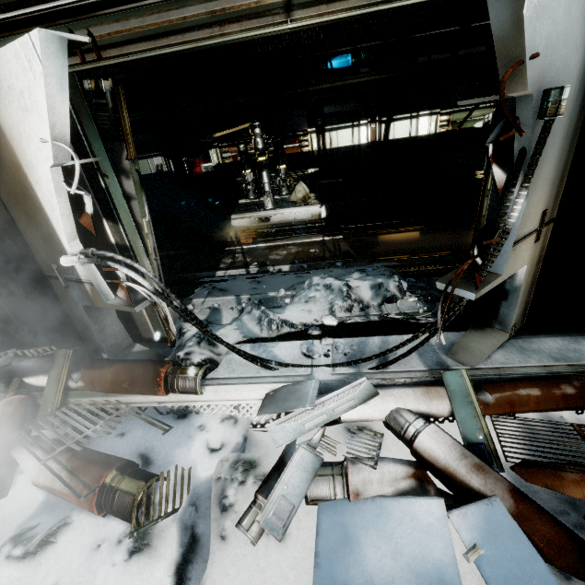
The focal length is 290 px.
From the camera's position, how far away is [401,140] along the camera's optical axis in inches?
377

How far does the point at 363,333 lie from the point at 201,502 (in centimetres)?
211

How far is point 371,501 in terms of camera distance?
74.3 inches

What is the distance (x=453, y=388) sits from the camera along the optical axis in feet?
7.78

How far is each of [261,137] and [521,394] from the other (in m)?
8.57

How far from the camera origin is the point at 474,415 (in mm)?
2250

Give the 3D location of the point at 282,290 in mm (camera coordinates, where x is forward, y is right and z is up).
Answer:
(4305, -145, 26)

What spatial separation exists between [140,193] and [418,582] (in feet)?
12.1

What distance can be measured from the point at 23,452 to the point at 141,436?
2.99 ft

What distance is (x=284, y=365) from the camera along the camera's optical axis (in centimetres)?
293

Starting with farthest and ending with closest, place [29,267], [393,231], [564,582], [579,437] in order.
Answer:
[393,231], [29,267], [579,437], [564,582]

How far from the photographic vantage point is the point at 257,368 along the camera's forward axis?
9.78 ft

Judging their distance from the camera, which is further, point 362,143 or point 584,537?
point 362,143

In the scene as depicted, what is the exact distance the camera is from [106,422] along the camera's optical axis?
291cm

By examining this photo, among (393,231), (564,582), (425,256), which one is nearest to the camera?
(564,582)

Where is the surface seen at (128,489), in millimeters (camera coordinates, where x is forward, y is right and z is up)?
(2041, -1132, -1363)

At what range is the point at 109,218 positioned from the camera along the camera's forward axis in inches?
114

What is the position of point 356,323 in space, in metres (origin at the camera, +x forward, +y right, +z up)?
(3.42, 0.74, -0.36)

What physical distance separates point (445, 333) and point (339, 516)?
201 centimetres

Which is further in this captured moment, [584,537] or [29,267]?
[29,267]

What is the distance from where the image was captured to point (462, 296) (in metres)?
2.13

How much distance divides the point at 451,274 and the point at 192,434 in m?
2.59

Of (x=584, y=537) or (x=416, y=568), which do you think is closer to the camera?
(x=416, y=568)
